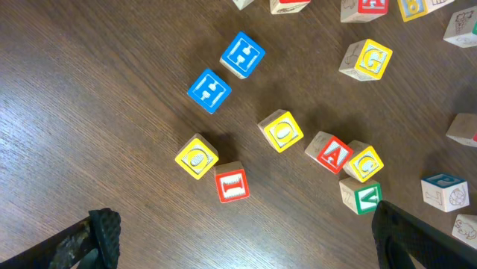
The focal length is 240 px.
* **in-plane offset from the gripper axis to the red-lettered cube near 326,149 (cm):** right by 9, down by 5
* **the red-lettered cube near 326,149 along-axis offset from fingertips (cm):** 14
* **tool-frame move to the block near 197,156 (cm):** left by 4, down by 5, forward by 13
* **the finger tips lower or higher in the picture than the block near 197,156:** lower
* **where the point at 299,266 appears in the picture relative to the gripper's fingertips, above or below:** below
